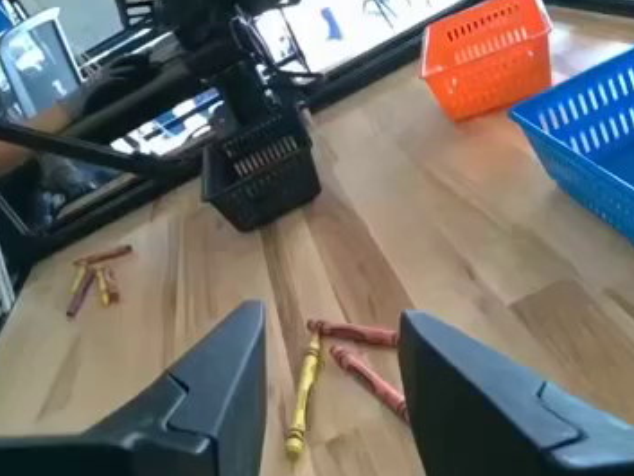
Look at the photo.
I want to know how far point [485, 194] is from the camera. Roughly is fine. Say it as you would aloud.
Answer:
forty-three centimetres
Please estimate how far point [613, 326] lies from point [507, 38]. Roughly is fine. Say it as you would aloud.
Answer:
forty-one centimetres
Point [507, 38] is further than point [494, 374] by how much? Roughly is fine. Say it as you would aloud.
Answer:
fifty-three centimetres
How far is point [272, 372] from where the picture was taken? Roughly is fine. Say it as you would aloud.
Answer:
thirty-seven centimetres
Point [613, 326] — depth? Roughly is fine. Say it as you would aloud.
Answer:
twenty-nine centimetres
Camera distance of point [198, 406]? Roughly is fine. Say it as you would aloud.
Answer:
seven centimetres
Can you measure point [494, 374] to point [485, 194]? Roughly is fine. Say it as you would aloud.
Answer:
thirty-seven centimetres
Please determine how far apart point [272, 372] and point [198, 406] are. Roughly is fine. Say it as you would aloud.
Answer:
thirty-two centimetres
